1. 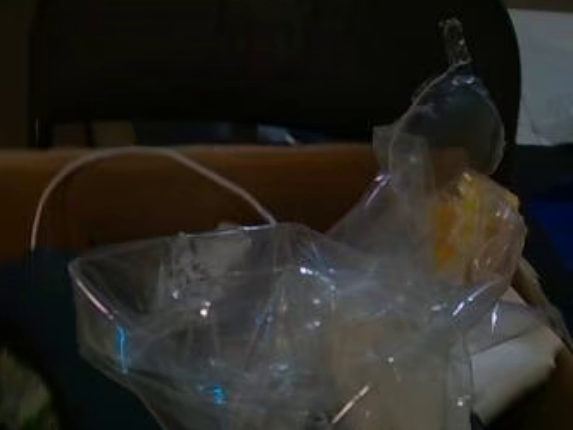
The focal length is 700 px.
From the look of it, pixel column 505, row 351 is 39.7 cm from the camera.
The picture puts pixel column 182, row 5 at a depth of 59.5 cm.
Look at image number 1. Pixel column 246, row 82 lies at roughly 60.0 cm from the camera.
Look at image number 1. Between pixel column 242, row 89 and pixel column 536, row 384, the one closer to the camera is pixel column 536, row 384.
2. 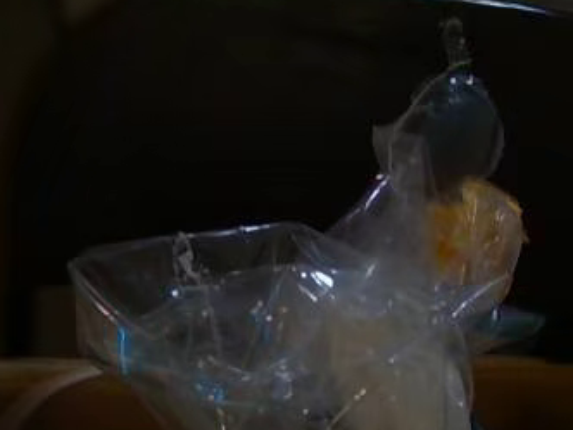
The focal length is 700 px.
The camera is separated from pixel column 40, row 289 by 41.7 cm.
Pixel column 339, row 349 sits 8.2 cm from the camera.
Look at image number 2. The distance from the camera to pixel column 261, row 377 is 8.2 cm.
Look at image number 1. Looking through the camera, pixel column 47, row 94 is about 61.9 cm away.
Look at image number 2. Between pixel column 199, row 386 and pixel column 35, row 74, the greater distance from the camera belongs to pixel column 35, row 74.
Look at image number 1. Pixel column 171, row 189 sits 56.7 cm from the camera.
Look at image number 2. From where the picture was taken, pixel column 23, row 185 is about 40.2 cm away.
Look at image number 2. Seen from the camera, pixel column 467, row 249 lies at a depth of 9.9 cm.
